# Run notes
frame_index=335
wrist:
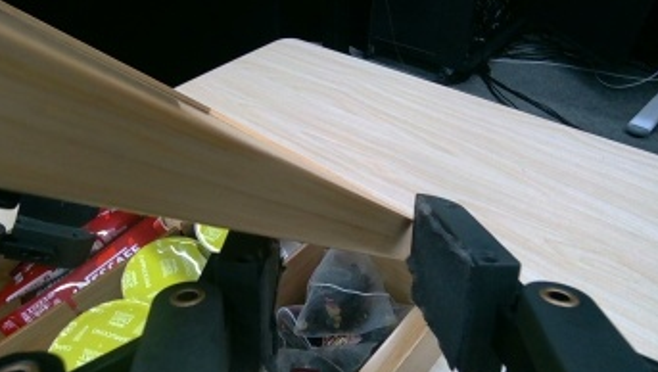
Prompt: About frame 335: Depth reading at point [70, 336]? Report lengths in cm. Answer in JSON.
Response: {"value_cm": 18.7}

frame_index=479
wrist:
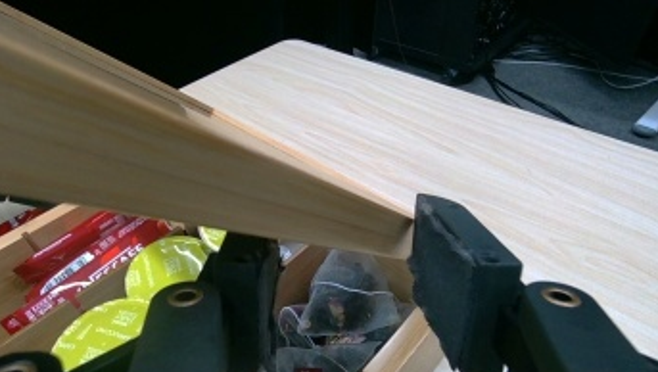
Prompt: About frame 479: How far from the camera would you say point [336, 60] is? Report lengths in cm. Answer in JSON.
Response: {"value_cm": 58.1}

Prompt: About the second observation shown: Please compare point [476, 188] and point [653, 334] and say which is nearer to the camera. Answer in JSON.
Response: {"value": "point [653, 334]"}

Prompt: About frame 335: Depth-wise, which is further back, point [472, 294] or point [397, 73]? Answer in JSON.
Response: {"value": "point [397, 73]"}

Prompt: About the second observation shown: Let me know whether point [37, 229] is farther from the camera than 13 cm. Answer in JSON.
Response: {"value": true}

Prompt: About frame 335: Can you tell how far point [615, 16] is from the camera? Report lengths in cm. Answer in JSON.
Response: {"value_cm": 159.9}

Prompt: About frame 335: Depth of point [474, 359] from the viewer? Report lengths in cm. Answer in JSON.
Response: {"value_cm": 7.6}

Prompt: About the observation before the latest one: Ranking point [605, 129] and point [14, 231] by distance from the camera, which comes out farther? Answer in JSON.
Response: {"value": "point [605, 129]"}

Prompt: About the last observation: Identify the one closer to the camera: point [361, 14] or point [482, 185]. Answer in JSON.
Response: {"value": "point [482, 185]"}

